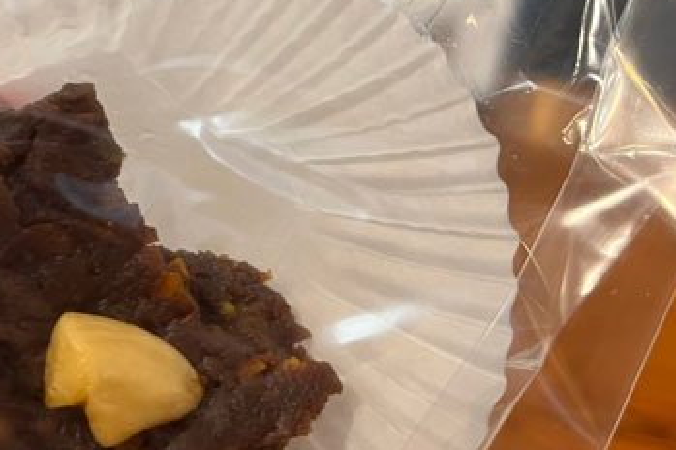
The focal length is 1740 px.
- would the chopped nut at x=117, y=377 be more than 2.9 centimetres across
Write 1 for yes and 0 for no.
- 0
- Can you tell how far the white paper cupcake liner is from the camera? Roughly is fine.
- 19 centimetres
